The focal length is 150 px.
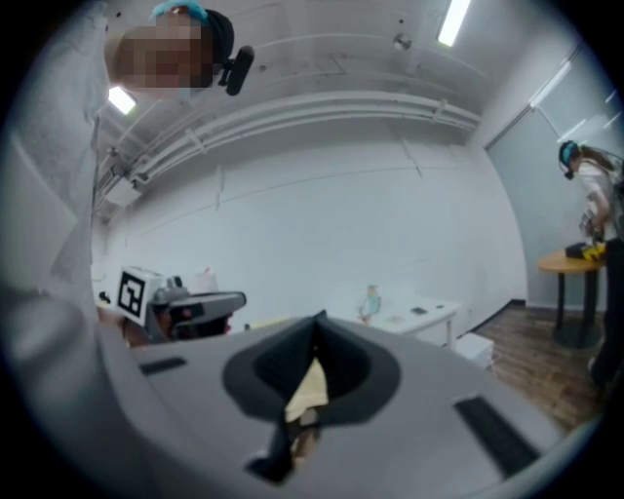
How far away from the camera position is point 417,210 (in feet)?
4.54

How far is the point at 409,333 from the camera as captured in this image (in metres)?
0.67

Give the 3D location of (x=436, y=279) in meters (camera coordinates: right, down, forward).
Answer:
(1.258, 0.331, 1.252)

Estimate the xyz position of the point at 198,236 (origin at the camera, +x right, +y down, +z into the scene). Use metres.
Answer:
(-1.429, -0.134, 1.537)

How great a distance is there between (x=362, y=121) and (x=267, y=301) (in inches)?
103.10

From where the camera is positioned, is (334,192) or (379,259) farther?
(334,192)

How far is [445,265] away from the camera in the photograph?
126.4cm

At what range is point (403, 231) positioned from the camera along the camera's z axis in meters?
1.36

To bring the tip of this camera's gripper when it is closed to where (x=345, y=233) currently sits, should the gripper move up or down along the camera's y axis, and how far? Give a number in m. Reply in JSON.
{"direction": "up", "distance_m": 0.187}

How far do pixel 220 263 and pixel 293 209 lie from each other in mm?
998

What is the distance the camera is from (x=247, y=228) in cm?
148.8

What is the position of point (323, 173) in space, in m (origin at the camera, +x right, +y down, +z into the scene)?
(0.095, -0.809, 1.524)

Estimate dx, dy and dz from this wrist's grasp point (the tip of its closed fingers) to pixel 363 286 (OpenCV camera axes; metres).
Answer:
(0.459, 0.308, 1.202)

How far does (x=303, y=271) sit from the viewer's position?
1.37 m

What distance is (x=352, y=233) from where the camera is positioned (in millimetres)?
1395

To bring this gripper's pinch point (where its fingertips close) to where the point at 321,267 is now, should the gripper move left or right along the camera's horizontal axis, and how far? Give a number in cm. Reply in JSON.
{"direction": "right", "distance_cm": 6.9}

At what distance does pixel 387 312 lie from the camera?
0.99 m

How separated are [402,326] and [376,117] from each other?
2.61 meters

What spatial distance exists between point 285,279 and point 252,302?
0.43m

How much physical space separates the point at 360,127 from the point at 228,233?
2197mm

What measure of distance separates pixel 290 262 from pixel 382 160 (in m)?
1.61

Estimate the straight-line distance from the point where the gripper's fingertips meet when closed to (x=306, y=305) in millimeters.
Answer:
1308

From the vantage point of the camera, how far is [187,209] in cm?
163.6

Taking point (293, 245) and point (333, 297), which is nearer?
point (333, 297)

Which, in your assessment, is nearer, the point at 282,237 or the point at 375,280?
the point at 375,280
